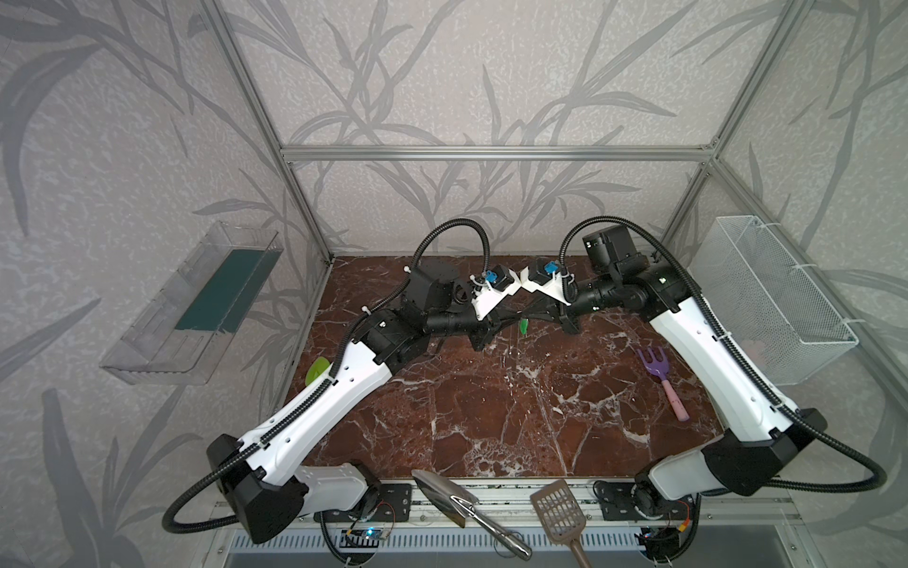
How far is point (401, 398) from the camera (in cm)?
91.1
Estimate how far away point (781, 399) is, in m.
0.409
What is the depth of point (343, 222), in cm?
117.0
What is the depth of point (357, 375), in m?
0.447
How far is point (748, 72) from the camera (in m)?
0.828
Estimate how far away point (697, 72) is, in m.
0.835
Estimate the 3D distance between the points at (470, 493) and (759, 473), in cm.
56.4
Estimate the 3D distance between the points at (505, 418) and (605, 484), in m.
0.261
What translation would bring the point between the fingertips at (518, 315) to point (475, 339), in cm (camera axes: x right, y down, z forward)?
-7.8, 3.6, -6.0
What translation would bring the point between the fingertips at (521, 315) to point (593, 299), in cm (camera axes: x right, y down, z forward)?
10.5, -3.3, -9.0
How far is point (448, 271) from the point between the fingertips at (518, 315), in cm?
19.4
